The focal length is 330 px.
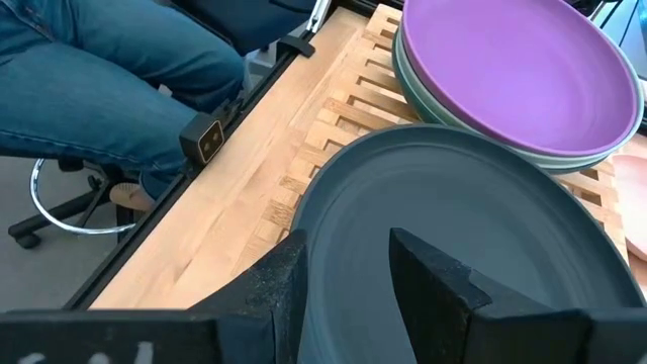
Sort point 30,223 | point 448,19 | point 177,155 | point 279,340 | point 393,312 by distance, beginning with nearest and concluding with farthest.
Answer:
point 279,340, point 393,312, point 448,19, point 177,155, point 30,223

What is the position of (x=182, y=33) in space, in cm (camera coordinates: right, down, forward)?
(-29.3, -31.4, 68.6)

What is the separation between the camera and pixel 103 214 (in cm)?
110.8

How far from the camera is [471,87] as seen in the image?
25.2 cm

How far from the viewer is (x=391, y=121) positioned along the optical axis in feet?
0.873

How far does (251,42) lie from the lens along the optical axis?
3.202 ft

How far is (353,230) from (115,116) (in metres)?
0.567

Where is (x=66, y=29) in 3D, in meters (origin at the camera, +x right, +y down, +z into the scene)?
(-0.473, -0.284, 0.601)

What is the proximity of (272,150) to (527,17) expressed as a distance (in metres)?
0.305

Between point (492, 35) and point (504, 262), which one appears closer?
point (504, 262)

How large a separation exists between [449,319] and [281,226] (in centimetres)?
14.9

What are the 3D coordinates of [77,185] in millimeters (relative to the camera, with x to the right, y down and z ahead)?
(-855, 9, 1136)

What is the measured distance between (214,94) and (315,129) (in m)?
0.616

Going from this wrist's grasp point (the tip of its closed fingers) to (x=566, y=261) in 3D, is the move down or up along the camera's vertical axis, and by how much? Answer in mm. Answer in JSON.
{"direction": "down", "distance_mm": 28}

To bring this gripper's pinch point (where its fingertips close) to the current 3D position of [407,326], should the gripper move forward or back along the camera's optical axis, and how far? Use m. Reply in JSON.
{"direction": "back", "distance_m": 0.020}

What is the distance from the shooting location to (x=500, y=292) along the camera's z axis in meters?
0.064

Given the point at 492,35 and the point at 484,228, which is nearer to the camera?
the point at 484,228

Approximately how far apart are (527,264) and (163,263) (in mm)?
320

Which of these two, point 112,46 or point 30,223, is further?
point 30,223

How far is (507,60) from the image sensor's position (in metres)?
0.280

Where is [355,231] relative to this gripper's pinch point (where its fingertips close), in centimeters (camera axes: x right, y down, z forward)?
(0.8, 0.7, 6.8)

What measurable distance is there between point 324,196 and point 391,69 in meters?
0.179

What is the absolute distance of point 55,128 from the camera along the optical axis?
559mm

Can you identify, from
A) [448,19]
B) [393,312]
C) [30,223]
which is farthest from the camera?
[30,223]

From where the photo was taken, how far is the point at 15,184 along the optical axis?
112.8cm

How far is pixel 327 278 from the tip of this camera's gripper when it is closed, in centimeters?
6.1

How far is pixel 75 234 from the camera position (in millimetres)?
1077
